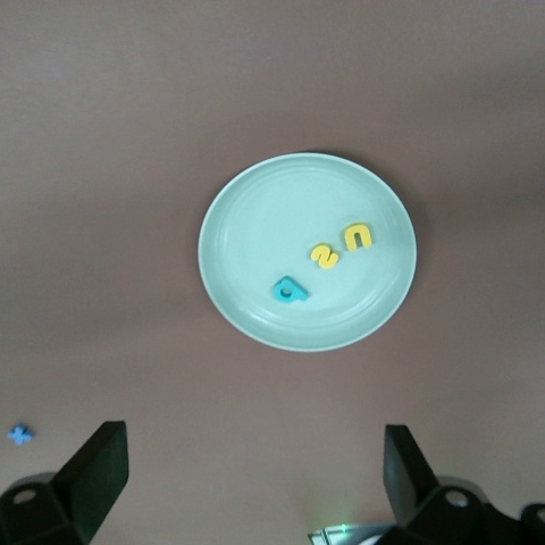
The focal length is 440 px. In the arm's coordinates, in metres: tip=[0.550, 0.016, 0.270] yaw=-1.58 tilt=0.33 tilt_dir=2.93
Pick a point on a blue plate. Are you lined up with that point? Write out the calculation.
Blue plate: pixel (290, 216)
Spot straight below the gripper: (293, 216)
Error right in the image: about -0.003 m
Error up in the image: about 0.000 m
Image right, in the arm's axes = (cos(yaw), sin(yaw)) = (cos(-1.58), sin(-1.58)) = (-0.009, -1.000)
Image up, in the arm's axes = (-sin(yaw), cos(yaw)) = (1.000, -0.009)
Move = error right * image right + error up * image up = -0.003 * (-0.009, -1.000) + 0.000 * (1.000, -0.009) = (0.000, 0.003) m
Target = tip + move = (0.550, 0.016) + (0.000, 0.003) = (0.550, 0.019) m
Length of the move = sqrt(0.000^2 + 0.003^2) = 0.003 m
Lined up (within 0.02 m)? 0.003 < 0.02, so yes
